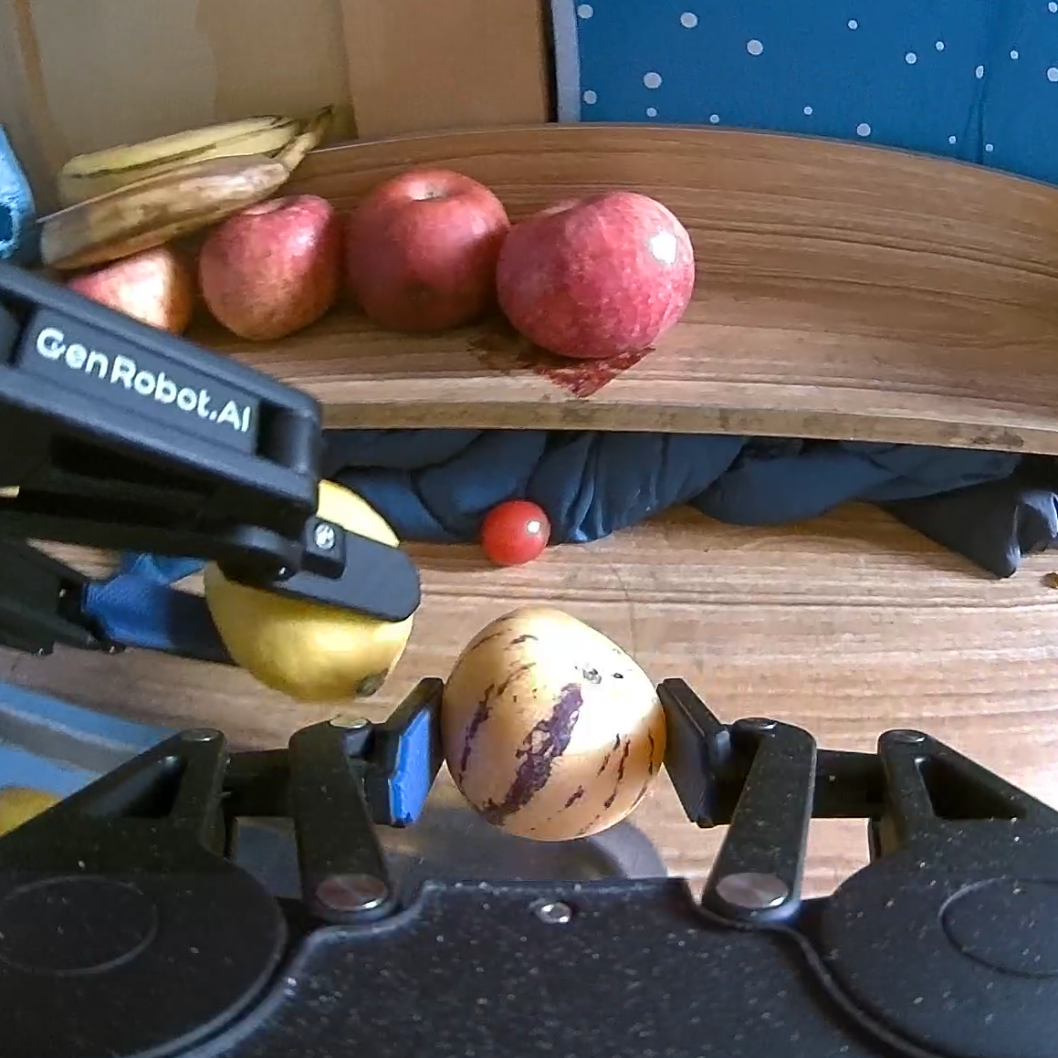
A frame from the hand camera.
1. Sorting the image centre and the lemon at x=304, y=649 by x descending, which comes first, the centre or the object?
the centre
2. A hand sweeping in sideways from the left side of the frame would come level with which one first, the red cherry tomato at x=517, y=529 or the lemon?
the lemon
